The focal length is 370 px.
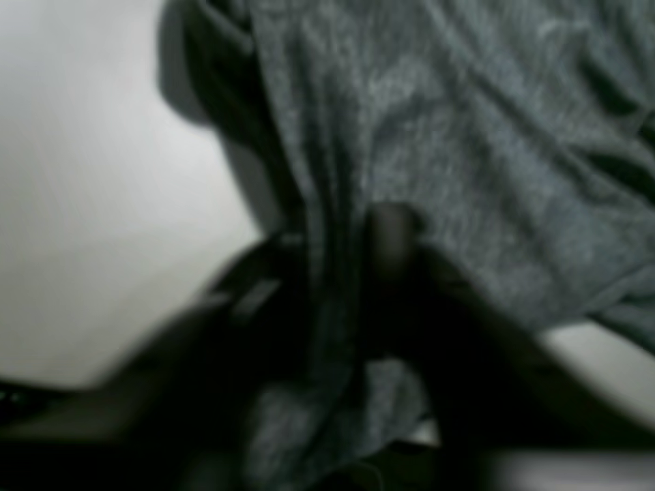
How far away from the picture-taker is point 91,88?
0.333 feet

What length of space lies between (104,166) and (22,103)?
22 mm

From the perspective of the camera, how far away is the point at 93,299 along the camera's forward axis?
0.309 feet

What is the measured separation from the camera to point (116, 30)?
106mm

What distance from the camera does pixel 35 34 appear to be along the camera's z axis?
0.317 feet

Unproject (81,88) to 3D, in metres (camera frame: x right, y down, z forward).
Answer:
(-0.065, -0.041, 0.100)

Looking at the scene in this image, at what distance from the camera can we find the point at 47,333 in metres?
0.089

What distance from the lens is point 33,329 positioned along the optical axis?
88mm

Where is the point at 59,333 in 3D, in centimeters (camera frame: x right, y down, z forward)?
(-6.4, 2.1, 9.0)

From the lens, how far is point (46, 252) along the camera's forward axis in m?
0.091

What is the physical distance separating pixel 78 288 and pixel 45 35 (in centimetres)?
6.6

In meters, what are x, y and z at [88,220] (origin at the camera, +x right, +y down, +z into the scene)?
(-0.060, -0.006, 0.096)

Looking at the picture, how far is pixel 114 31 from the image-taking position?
10.6 centimetres

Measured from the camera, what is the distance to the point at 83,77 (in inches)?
3.98
